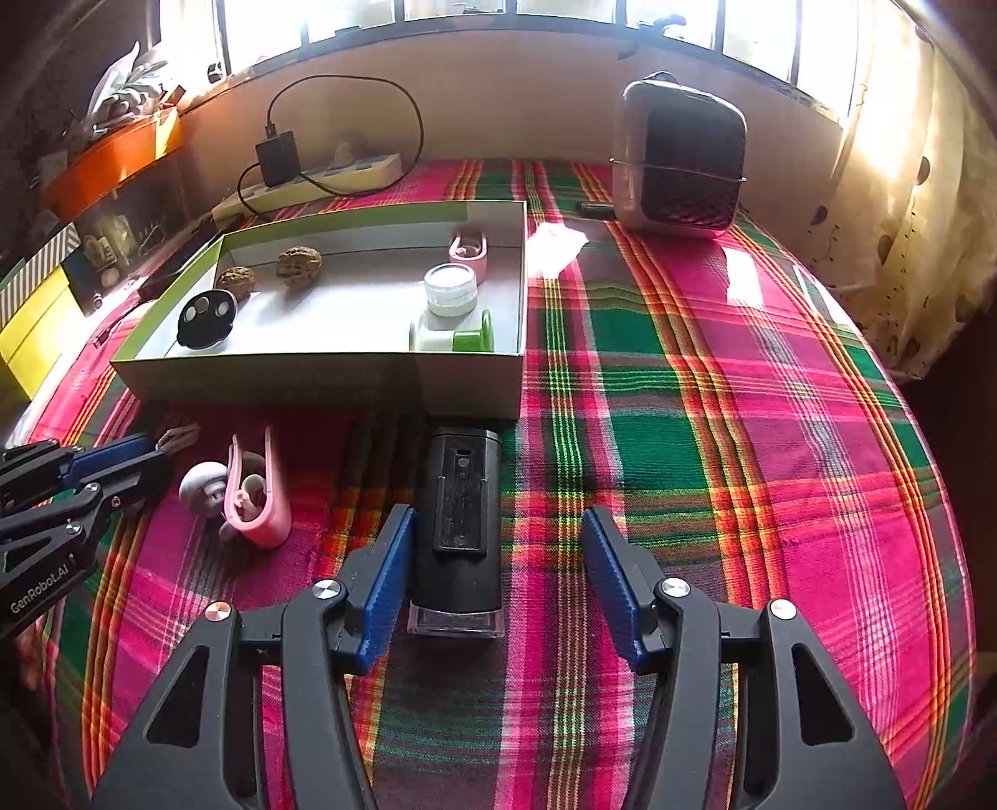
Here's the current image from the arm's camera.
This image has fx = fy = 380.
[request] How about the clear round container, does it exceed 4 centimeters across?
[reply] No.
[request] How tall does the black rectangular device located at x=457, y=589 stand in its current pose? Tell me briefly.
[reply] I'd say 2.0 centimeters.
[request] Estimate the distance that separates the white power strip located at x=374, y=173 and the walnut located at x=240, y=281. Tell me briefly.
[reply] Close to 22.6 centimeters.
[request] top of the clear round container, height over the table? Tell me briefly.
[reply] It reaches 2.1 centimeters.
